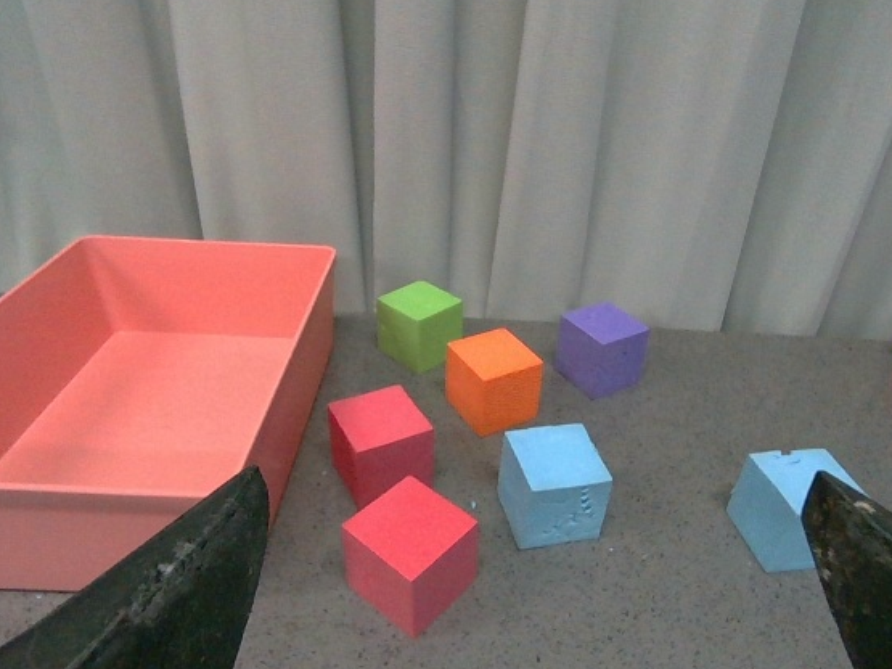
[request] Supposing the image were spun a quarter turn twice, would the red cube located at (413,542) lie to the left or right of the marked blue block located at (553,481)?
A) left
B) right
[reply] B
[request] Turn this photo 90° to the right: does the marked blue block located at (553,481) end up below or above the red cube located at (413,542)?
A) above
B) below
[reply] B
